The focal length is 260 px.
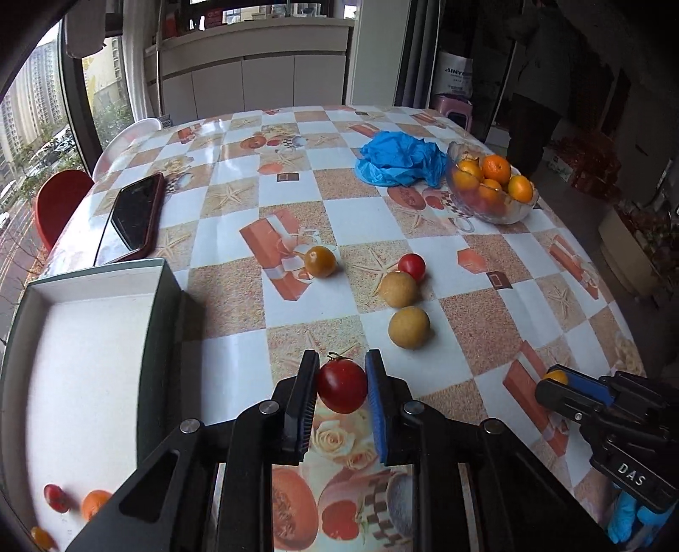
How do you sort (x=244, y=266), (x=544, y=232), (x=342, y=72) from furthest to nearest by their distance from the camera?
(x=342, y=72) > (x=544, y=232) > (x=244, y=266)

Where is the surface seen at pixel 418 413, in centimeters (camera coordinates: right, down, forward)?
(2.5, 4.0, 7.5)

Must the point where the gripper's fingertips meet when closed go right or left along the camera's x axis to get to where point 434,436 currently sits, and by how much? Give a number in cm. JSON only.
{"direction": "right", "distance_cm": 2.7}

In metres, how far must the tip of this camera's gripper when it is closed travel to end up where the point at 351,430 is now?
0.047

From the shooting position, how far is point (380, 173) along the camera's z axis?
0.900 feet

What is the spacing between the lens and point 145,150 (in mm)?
334

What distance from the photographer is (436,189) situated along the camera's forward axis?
293mm

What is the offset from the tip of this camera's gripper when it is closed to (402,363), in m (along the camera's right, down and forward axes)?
(0.039, 0.013, 0.031)

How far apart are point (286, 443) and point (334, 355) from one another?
0.310 feet

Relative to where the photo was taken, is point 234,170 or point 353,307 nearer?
point 353,307

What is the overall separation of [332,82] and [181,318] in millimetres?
1572

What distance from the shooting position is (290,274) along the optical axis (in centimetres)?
19.6

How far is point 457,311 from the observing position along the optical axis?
188 millimetres

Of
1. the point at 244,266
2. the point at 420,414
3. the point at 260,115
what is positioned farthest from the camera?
the point at 260,115

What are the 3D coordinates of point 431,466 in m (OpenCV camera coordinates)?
(0.023, 0.045, 0.053)

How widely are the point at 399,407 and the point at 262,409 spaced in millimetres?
46

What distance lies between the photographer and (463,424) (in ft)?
0.234

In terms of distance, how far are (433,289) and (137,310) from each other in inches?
9.35

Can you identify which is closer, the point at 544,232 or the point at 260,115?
the point at 544,232

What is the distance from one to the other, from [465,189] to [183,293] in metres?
0.287

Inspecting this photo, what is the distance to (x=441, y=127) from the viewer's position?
17.76 inches

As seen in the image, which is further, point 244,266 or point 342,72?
point 342,72

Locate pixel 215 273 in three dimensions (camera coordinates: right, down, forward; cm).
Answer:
(-10.1, -1.3, 19.1)

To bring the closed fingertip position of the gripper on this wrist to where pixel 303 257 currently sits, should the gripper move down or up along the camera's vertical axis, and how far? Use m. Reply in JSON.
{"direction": "up", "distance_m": 0.060}

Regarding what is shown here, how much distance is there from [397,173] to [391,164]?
0.015 meters

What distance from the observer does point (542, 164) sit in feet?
6.942

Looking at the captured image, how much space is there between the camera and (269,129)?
1.219ft
